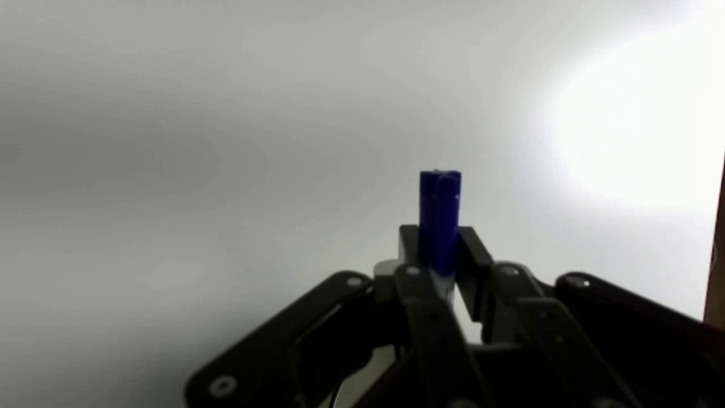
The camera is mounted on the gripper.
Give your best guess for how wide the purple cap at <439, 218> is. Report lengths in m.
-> 0.014 meters
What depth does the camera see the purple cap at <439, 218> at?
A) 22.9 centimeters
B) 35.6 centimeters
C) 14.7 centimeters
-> C
